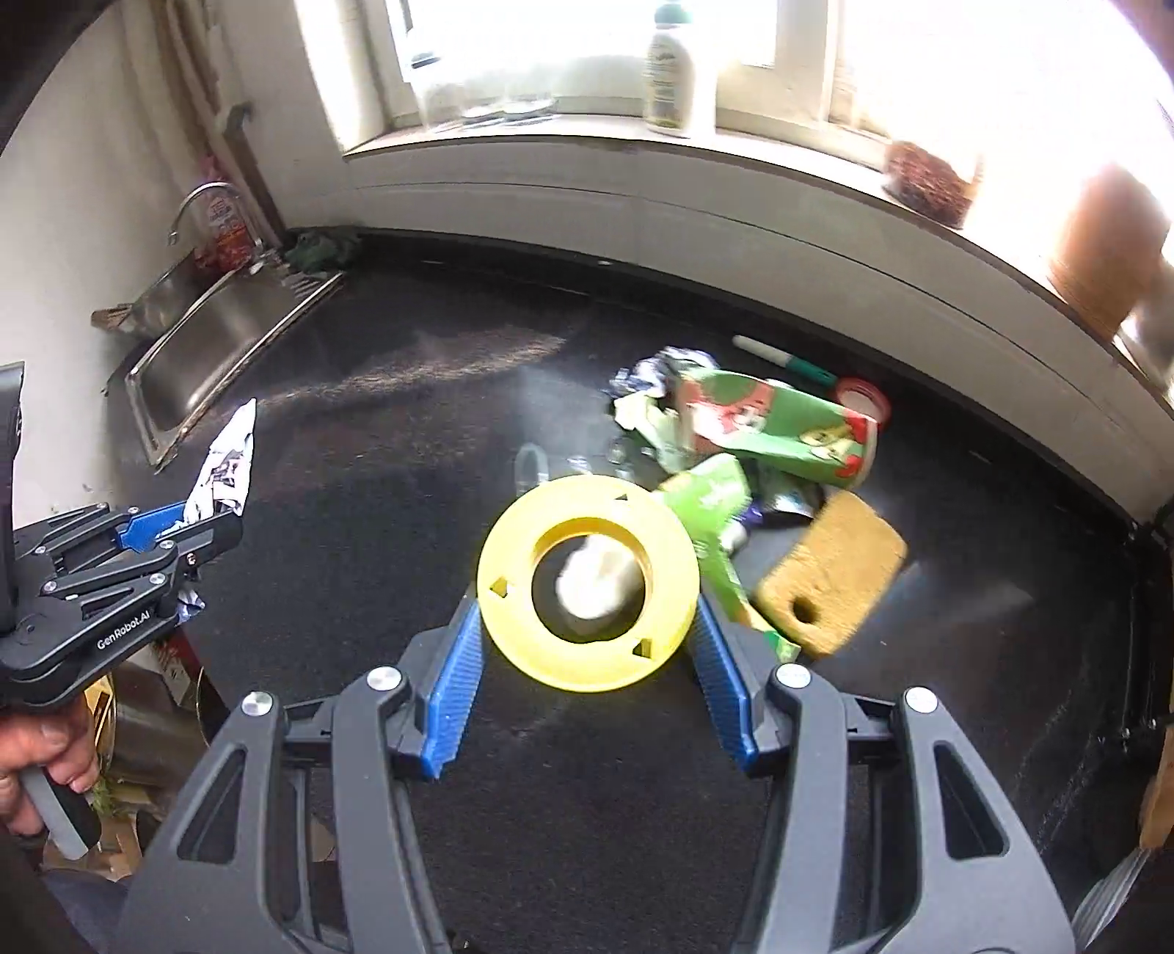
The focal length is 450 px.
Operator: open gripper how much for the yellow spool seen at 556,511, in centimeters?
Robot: Close to 5.8 centimeters.
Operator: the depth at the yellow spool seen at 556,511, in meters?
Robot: It's 0.120 meters away.
